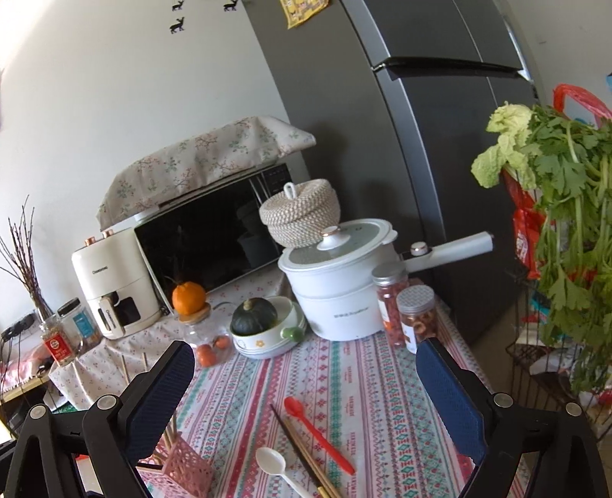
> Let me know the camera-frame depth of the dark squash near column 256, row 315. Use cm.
58.5 cm
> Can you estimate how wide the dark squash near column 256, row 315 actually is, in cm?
10.7 cm
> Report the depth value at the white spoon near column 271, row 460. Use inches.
13.2 in
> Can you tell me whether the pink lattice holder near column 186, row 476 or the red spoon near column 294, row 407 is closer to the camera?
The pink lattice holder
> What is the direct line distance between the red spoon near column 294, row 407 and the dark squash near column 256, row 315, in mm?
224 mm
